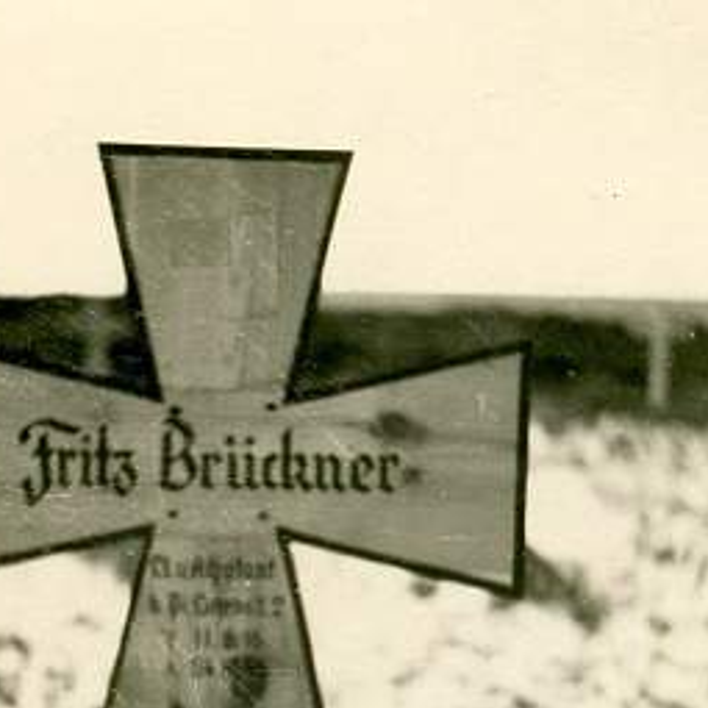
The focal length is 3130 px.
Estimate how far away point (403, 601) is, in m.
2.46
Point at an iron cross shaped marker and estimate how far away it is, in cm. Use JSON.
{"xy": [217, 462], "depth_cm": 245.3}
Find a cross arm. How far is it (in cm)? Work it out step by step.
Position in the image: (417, 470)
Edges: (281, 495), (526, 459)
Span in the image = sqrt((526 - 281)**2 + (495 - 459)**2) = 248 px
Actual span ~ 19.4 cm
Distance from the camera = focal length * actual span / span in the image = 3130 * 19.4 / 248 = 244.8 cm
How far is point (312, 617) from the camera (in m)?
2.45
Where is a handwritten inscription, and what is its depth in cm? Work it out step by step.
Position in the image: (195, 462)
Edges: (20, 442), (412, 476)
Span in the image = sqrt((412 - 20)**2 + (476 - 442)**2) = 393 px
Actual span ~ 30.7 cm
Distance from the camera = focal length * actual span / span in the image = 3130 * 30.7 / 393 = 244.5 cm
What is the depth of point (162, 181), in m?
2.43
